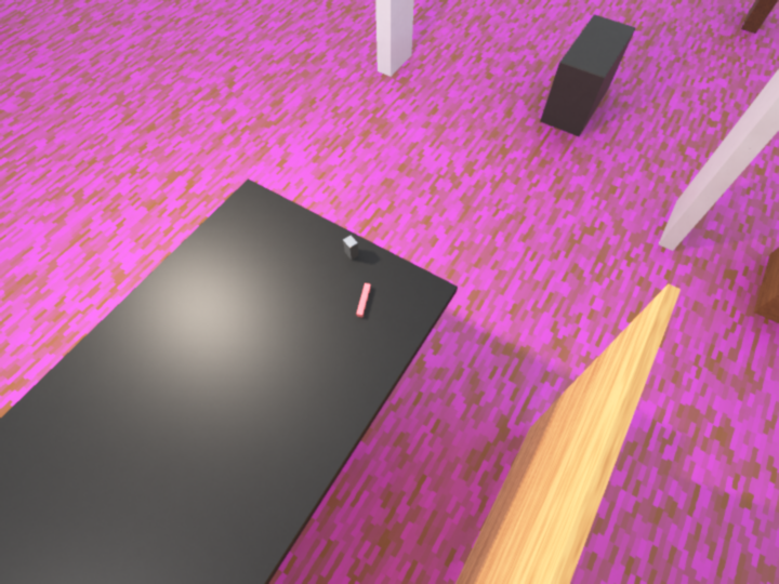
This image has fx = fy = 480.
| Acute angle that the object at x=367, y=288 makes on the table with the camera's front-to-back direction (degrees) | 12 |
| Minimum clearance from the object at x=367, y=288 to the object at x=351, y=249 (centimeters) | 8.2 |
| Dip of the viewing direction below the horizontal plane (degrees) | 60 |
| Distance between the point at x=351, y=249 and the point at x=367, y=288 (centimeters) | 10.2 |
